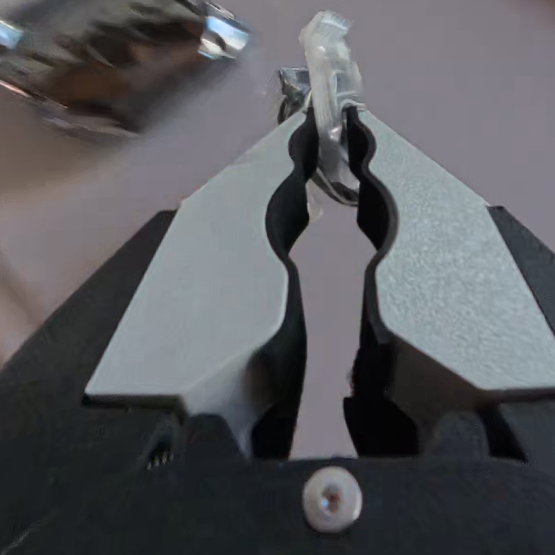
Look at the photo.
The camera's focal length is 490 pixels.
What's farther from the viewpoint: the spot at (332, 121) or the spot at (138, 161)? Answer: the spot at (138, 161)
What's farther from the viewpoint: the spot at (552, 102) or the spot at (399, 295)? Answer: the spot at (552, 102)
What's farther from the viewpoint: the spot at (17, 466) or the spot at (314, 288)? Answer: the spot at (314, 288)
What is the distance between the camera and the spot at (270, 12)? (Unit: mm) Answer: 221 mm
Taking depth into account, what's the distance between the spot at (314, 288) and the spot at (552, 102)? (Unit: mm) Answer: 135 mm
